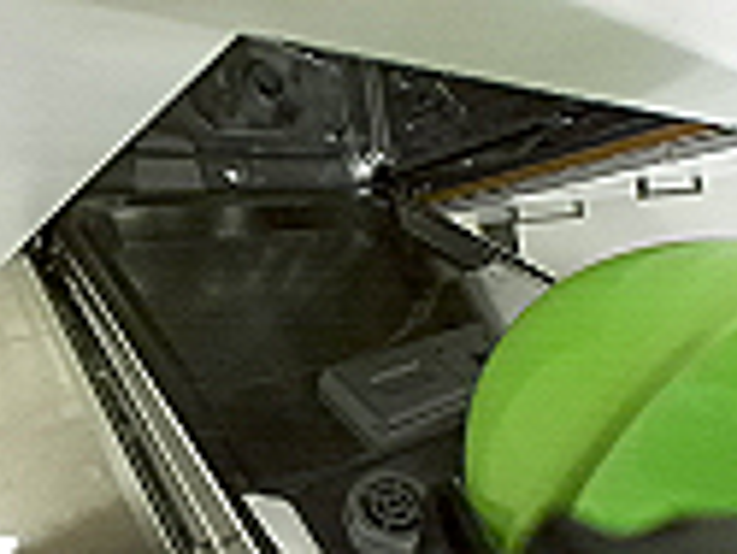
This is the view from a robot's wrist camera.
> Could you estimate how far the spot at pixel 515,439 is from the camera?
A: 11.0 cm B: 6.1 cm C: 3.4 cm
A
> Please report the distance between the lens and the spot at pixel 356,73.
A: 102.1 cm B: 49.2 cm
A
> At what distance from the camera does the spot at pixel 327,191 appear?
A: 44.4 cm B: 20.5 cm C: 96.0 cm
C
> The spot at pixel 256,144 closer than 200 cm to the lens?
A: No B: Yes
B
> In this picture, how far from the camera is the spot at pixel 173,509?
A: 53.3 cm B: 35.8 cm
B
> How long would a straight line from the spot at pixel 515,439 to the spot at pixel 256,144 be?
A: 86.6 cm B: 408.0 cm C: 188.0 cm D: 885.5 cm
A
